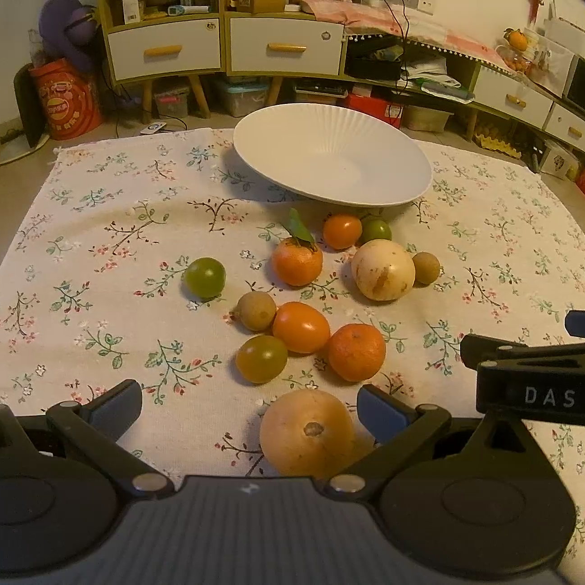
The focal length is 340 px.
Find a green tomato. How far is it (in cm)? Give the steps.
Position in the image: (203, 275)
Edges: (188, 266), (223, 288)
Apparent size = √((223 − 188)² + (288 − 266)²) = 41 px
Physical size ≈ 3.0 cm
Depth = focal length × physical size ÷ apparent size = 340 × 3.0 ÷ 41 = 24.9 cm
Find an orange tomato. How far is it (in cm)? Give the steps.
Position in the image: (300, 326)
Edges: (279, 307), (322, 347)
Apparent size = √((322 − 279)² + (347 − 307)²) = 59 px
Physical size ≈ 3.8 cm
Depth = focal length × physical size ÷ apparent size = 340 × 3.8 ÷ 59 = 21.9 cm
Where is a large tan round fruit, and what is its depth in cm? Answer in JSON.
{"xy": [305, 429], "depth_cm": 15.7}
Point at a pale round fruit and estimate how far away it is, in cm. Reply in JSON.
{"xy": [383, 271], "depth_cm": 22.5}
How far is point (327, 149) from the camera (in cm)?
35.7
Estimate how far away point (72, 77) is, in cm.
87.1
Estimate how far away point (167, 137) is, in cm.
38.1
